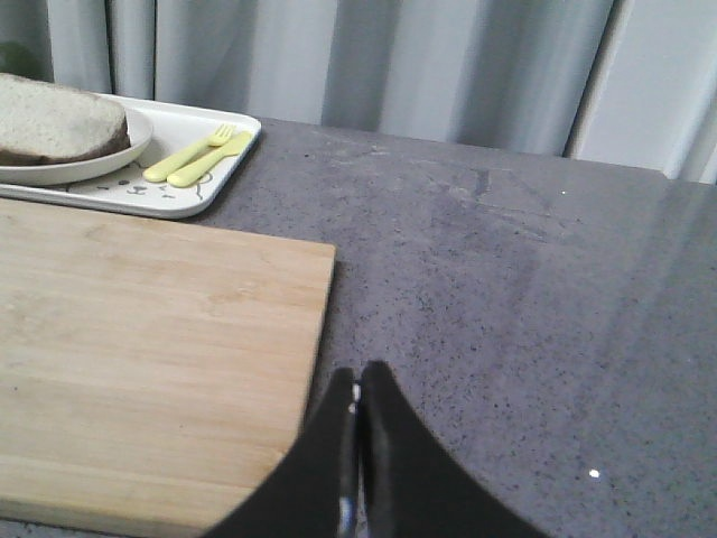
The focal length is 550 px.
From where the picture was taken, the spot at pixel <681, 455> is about 308 millimetres away.
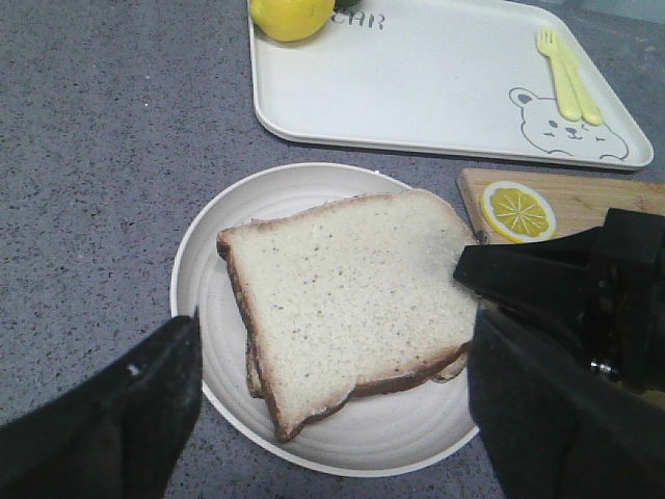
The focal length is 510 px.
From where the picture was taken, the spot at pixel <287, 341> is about 251 millimetres away.
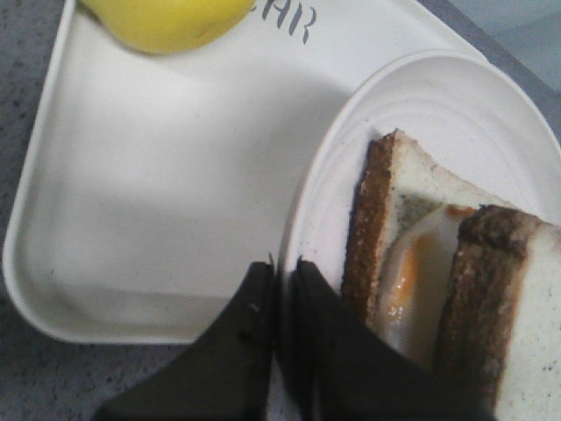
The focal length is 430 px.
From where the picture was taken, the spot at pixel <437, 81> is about 180 millimetres away.
